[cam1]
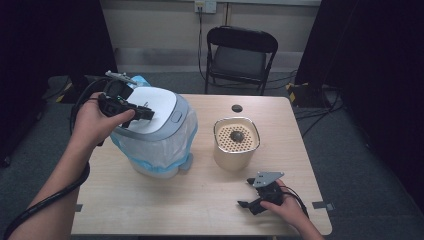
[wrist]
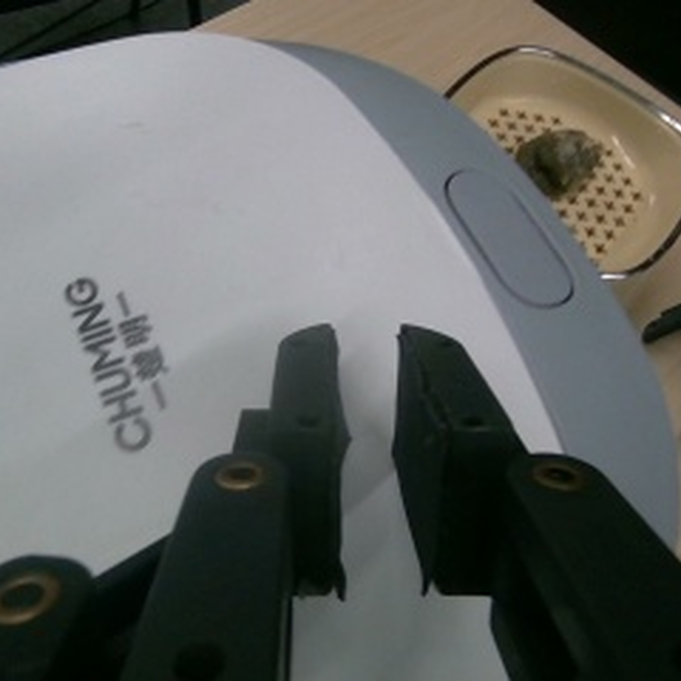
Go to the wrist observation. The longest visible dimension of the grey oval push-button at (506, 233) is 41 millimeters.
